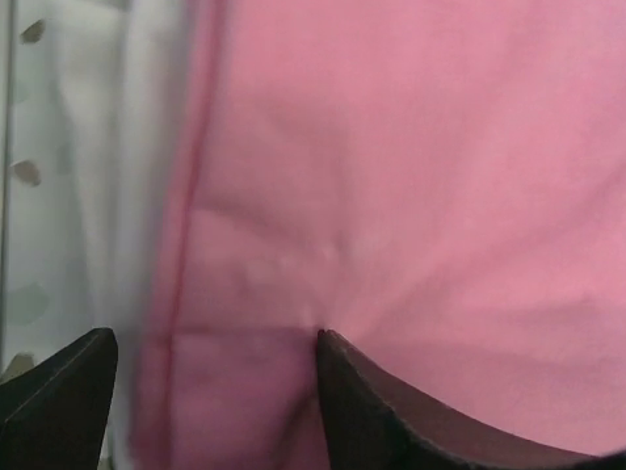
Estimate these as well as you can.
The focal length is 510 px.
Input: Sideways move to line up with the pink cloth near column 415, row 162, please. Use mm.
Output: 58 mm to the right
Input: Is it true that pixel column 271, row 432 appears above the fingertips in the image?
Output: no
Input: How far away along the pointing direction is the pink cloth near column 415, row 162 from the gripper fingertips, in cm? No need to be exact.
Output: 4 cm
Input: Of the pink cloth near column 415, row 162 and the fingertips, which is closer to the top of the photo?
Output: the pink cloth near column 415, row 162
